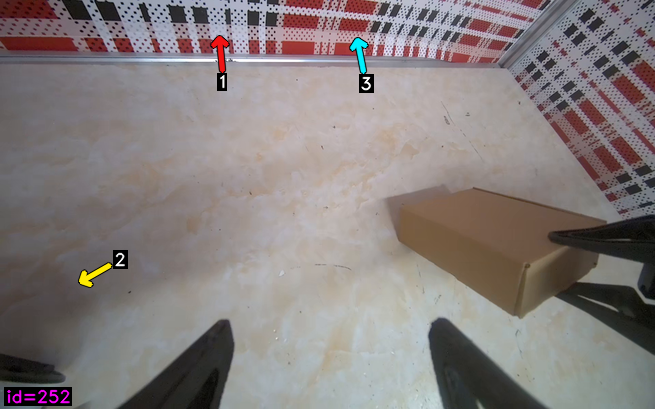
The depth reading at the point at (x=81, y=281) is 212mm.
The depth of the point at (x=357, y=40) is 500mm.
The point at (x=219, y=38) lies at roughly 388mm from the camera.
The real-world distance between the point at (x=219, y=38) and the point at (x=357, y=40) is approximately 279mm.
